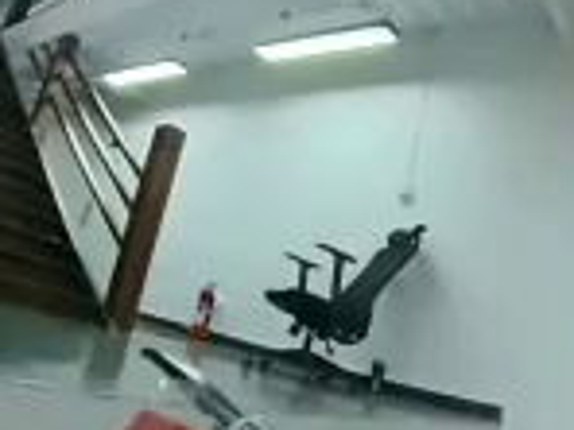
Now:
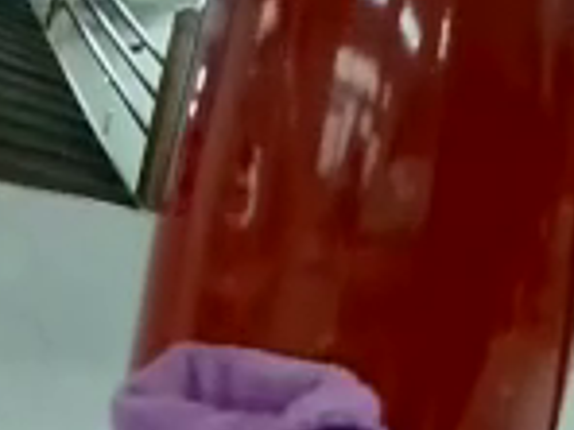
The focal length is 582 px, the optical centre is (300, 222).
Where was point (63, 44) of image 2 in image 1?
[46, 139]
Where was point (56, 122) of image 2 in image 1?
[32, 225]
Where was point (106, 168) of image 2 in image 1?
[77, 275]
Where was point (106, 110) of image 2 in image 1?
[81, 212]
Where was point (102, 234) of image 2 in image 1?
[60, 415]
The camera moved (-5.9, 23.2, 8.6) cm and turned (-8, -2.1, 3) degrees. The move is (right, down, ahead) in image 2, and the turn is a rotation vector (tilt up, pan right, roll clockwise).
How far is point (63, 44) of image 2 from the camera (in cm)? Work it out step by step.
Match in image 1: (46, 139)
Lens distortion: too large to triangulate
Estimated depth ≈ 446.2 cm
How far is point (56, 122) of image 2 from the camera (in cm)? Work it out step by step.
Match in image 1: (32, 225)
Lens distortion: too large to triangulate
Estimated depth ≈ 335.2 cm
